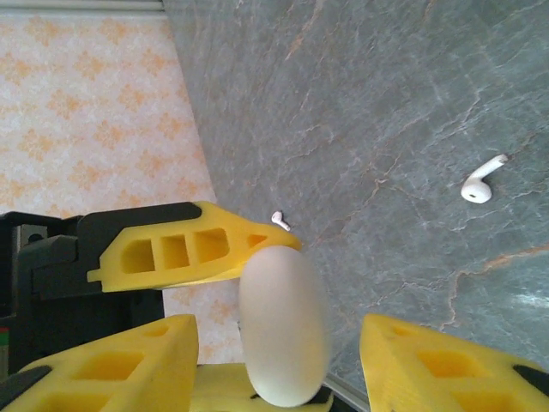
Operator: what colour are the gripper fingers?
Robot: The gripper fingers are yellow.
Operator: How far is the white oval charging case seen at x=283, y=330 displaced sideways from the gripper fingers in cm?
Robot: 0.1 to the right
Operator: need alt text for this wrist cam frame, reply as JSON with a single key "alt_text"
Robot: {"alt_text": "A yellow-fingered gripper beside a smooth white oval object, with two white earbuds lying on a grey marbled surface."}
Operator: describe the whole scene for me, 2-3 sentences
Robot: A gripper with yellow fingers and black parts is at a smooth, white, rounded object near the bottom of the view. Two white earbuds lie apart on a grey, marble-patterned surface with brownish veins. To the left is a pale area with an orange floral pattern.
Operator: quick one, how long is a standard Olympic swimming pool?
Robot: An Olympic swimming pool is 50 metres long.
